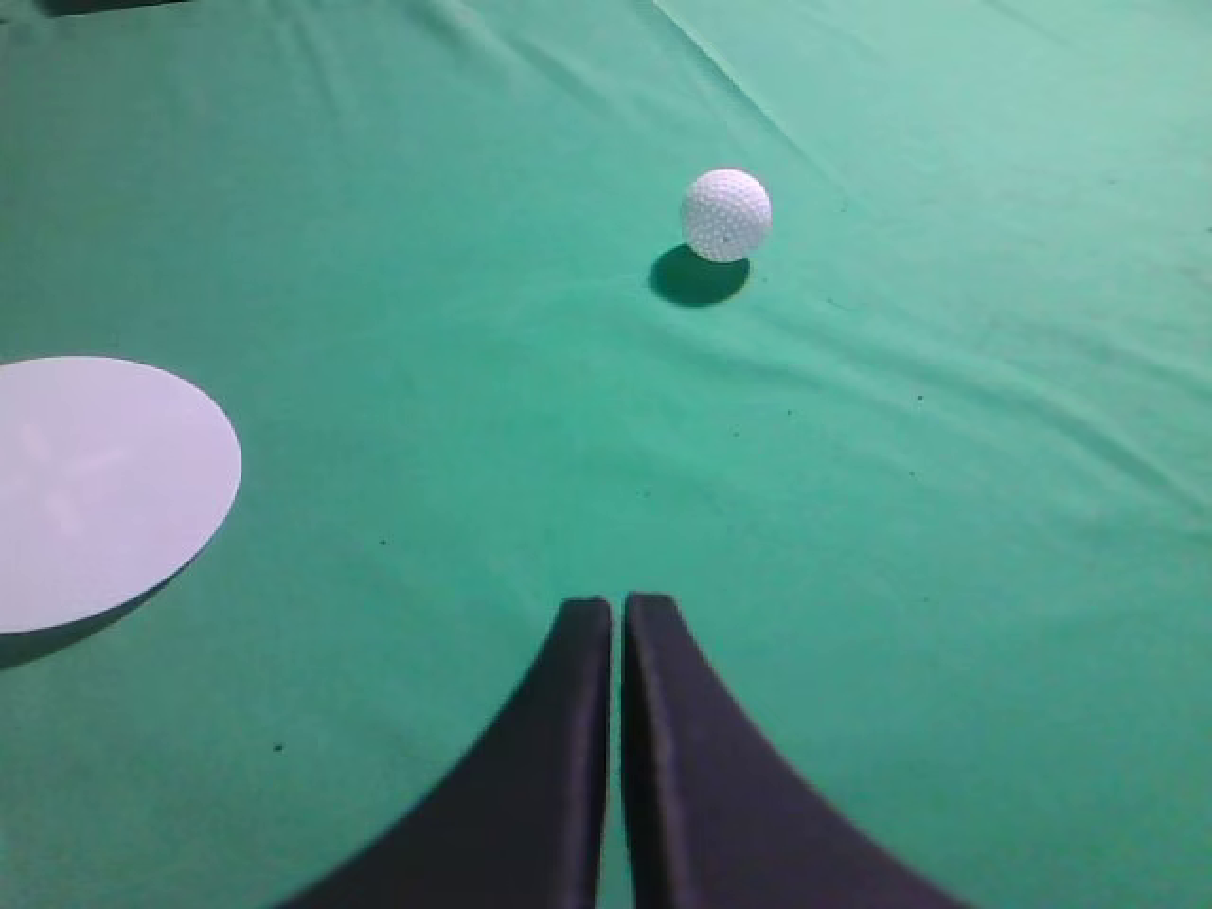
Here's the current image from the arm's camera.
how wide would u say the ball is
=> 38 mm.
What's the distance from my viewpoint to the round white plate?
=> 320 mm.
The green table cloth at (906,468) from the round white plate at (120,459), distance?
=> 274 mm.
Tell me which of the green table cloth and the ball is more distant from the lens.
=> The ball.
